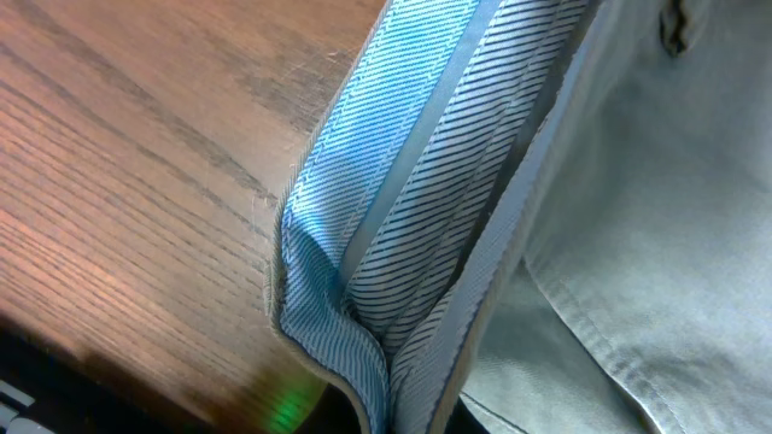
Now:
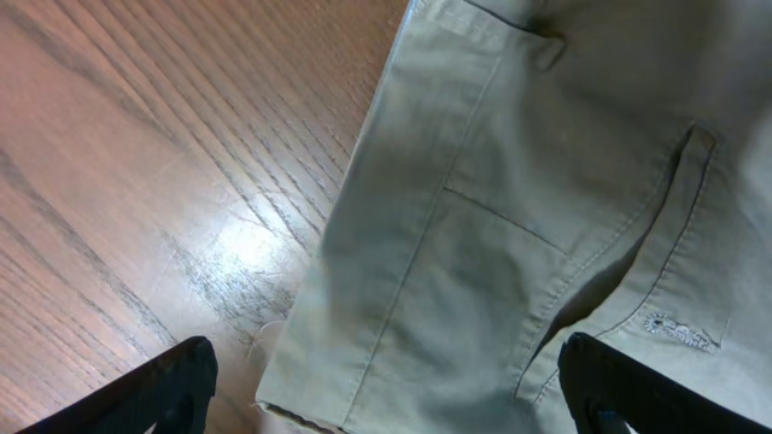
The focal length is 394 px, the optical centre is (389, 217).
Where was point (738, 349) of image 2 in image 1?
out of view
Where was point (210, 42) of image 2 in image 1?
out of view
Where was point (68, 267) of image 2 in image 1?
[117, 114]
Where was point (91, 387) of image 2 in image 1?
[179, 261]
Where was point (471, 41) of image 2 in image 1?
out of view
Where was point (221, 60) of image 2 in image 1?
out of view
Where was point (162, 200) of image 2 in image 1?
out of view
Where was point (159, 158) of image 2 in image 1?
out of view
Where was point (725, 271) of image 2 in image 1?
out of view
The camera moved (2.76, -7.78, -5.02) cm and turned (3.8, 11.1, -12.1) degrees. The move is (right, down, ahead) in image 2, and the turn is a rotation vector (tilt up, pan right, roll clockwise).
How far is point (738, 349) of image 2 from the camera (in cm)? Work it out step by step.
In image 1: out of view, so can't triangulate
Depth ≈ 18.9 cm
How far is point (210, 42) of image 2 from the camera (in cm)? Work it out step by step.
In image 1: out of view, so can't triangulate
Depth ≈ 16.4 cm
